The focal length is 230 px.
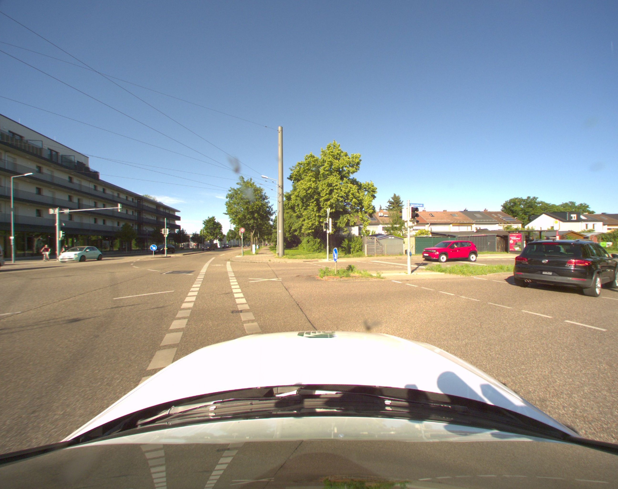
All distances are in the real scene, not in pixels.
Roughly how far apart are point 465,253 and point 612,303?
38.6 feet

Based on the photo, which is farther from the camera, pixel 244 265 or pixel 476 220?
pixel 476 220

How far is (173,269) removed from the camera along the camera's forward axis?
1324 cm

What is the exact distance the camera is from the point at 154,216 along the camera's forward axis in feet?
216

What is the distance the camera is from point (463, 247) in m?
17.1

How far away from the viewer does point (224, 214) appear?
38533 millimetres

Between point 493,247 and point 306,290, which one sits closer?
point 306,290

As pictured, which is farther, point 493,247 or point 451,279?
point 493,247

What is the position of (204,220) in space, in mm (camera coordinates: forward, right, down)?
(69078, -32408, -6816)

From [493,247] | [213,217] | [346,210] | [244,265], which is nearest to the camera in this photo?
[244,265]

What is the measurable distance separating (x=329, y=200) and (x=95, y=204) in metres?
44.4

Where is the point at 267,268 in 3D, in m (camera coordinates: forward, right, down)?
(14.08, -2.76, 1.49)

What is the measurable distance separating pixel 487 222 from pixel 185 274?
5661cm

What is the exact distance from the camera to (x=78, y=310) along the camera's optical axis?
16.9 feet

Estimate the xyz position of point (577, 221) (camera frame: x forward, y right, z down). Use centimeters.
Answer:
(5309, 6073, -491)

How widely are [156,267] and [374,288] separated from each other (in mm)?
13839

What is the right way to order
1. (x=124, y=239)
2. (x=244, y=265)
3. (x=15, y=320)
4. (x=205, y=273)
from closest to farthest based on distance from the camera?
(x=15, y=320), (x=205, y=273), (x=244, y=265), (x=124, y=239)

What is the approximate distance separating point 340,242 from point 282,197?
29.8ft

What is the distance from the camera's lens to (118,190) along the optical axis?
4570cm

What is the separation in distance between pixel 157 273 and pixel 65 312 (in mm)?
6540

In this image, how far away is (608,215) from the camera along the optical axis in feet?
196

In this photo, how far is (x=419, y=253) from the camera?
73.8ft

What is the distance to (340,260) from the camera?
723 inches
